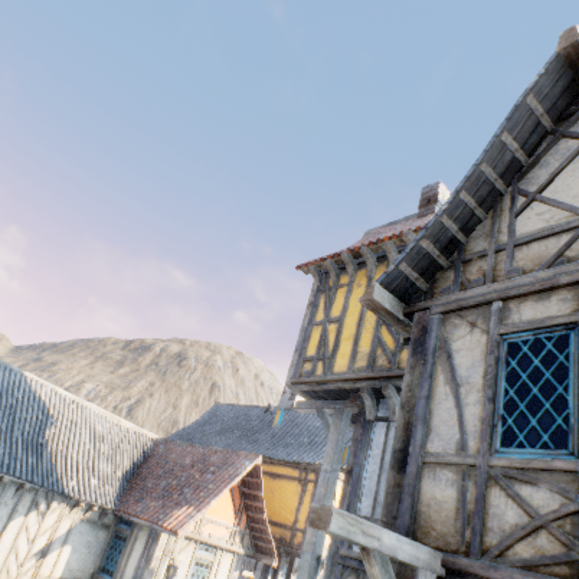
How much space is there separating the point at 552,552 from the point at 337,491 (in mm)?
14633

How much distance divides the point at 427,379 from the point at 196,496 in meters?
10.5

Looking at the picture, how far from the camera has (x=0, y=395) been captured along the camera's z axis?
12.9 meters

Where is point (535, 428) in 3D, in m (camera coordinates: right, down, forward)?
(2.25, 1.32, 4.42)

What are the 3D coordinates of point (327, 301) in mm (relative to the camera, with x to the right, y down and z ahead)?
(822, 337, 10616)

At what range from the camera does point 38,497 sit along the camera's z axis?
12185 millimetres

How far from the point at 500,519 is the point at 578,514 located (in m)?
0.62

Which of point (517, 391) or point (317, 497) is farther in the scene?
point (317, 497)

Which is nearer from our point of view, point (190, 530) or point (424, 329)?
point (424, 329)

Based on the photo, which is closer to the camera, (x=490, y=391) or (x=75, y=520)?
(x=490, y=391)

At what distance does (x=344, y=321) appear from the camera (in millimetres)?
9877

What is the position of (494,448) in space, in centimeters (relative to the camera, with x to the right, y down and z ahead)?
(197, 157, 457)

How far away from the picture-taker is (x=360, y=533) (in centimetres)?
371

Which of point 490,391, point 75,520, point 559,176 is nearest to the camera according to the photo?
point 490,391

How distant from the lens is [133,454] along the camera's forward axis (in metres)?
16.3

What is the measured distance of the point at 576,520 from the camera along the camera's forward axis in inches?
149

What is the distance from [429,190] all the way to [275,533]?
42.8 feet

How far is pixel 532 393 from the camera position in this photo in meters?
4.63

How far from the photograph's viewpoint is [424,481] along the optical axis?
16.1ft

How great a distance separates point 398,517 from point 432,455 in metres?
0.76

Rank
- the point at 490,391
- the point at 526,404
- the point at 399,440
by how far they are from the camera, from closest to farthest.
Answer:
1. the point at 526,404
2. the point at 490,391
3. the point at 399,440

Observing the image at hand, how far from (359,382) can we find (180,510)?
25.4ft

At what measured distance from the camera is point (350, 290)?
407 inches
